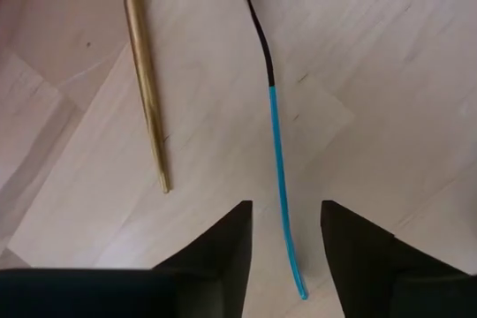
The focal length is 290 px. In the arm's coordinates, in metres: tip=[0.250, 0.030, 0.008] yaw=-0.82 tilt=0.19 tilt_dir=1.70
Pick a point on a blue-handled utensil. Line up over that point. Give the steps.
Blue-handled utensil: pixel (278, 159)
Spot straight below the gripper: (289, 193)
Error right in the image ≈ -0.005 m
Error up in the image ≈ 0.015 m
Image right, in the arm's axes = (cos(yaw), sin(yaw)) = (cos(-0.82), sin(-0.82)) = (0.682, -0.731)
Image up, in the arm's axes = (-sin(yaw), cos(yaw)) = (0.731, 0.682)
Move = error right × image right + error up × image up = -0.005 × (0.682, -0.731) + 0.015 × (0.731, 0.682) = (0.008, 0.014) m
Goal = tip + move = (0.250, 0.030) + (0.008, 0.014) = (0.258, 0.044) m
Length of the move = √(0.008² + 0.014²) = 0.016 m
Lined up before the move (within 0.02 m)? 0.016 < 0.02, so yes
